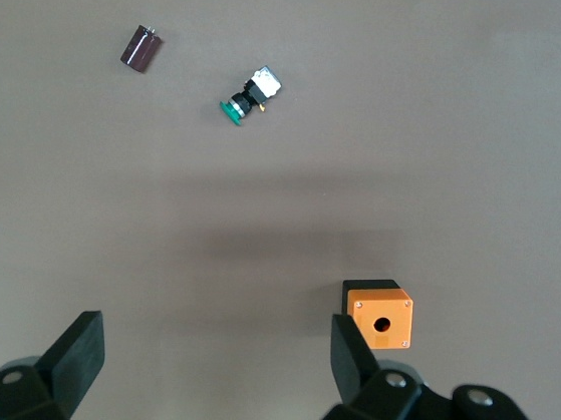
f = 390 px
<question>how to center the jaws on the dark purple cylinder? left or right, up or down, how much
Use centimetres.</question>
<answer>Left by 11.7 cm, up by 18.8 cm</answer>
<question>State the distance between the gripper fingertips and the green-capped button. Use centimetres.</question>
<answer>36.9 cm</answer>
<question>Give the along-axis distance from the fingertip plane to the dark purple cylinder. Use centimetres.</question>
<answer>34.3 cm</answer>
